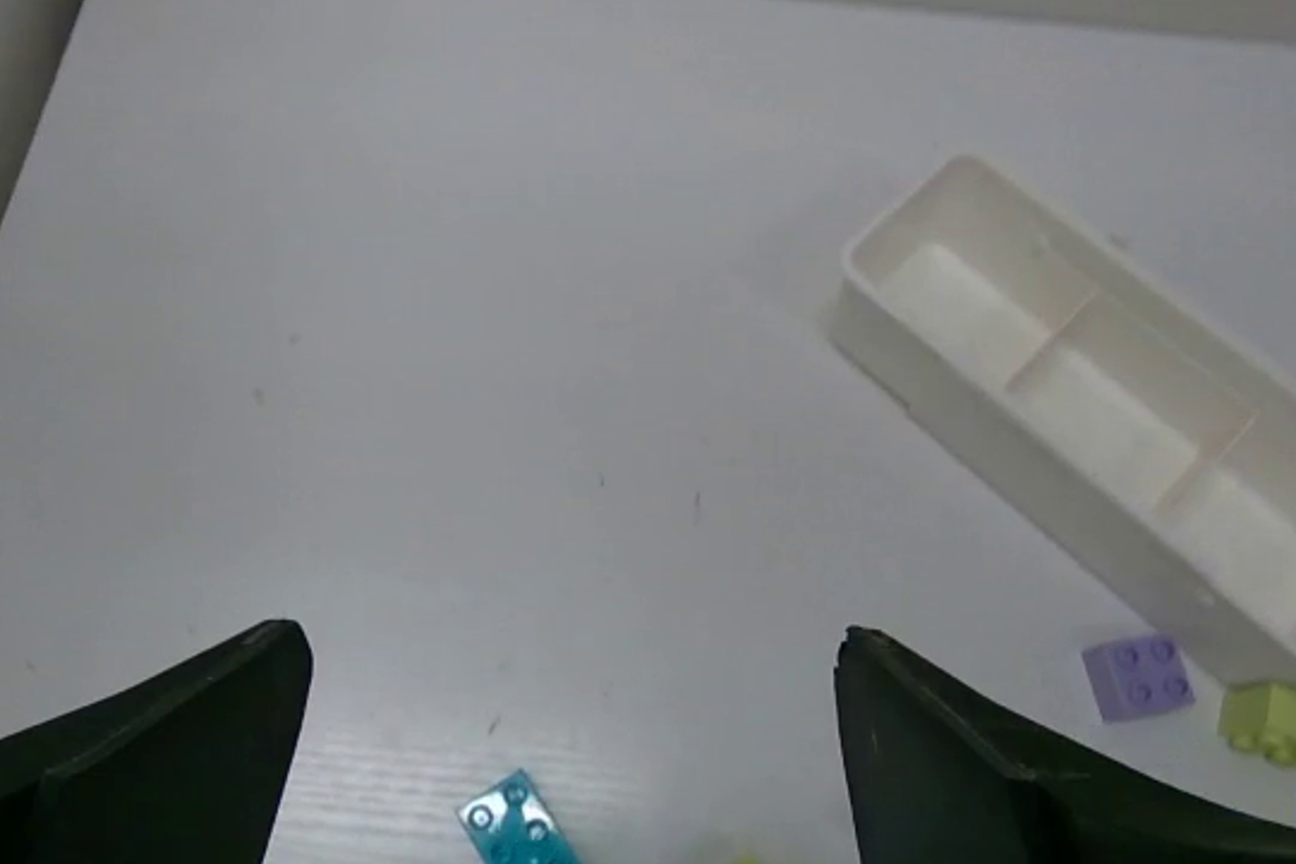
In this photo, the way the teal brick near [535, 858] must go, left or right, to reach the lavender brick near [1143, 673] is right.
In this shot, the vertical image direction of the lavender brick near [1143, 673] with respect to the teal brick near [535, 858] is up.
